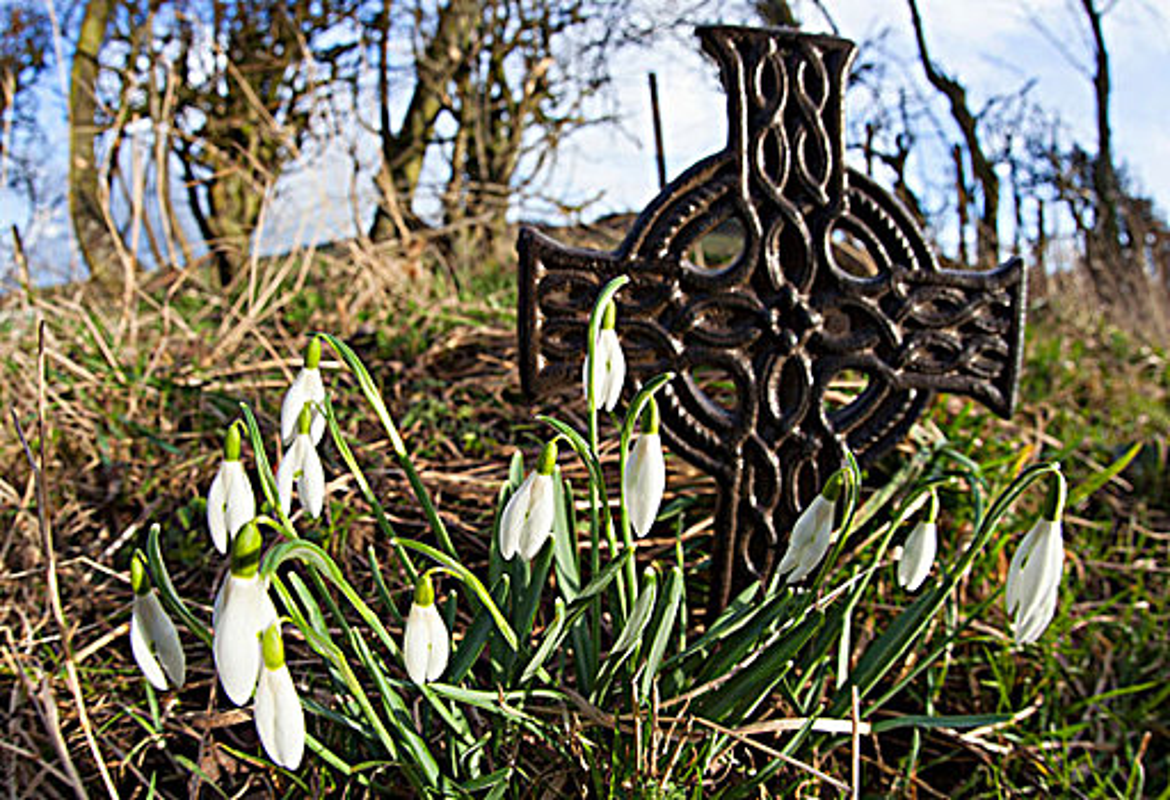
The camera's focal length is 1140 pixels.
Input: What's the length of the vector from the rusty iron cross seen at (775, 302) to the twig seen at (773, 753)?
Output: Roughly 0.147 m in a straight line.
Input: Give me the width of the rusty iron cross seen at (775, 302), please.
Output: That'd be about 0.175 m.
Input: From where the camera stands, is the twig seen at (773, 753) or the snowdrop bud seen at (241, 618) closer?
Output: Pretty sure it's the snowdrop bud.
